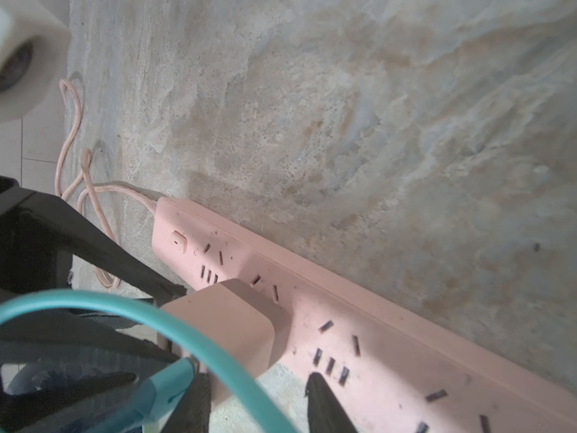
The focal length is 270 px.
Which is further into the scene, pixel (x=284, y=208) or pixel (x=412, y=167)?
pixel (x=284, y=208)
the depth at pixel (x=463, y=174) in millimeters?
118
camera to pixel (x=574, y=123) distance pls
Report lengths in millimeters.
102
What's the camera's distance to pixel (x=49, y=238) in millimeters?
118
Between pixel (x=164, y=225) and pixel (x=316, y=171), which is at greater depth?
pixel (x=164, y=225)
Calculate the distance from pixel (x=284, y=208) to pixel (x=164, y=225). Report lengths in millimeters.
93
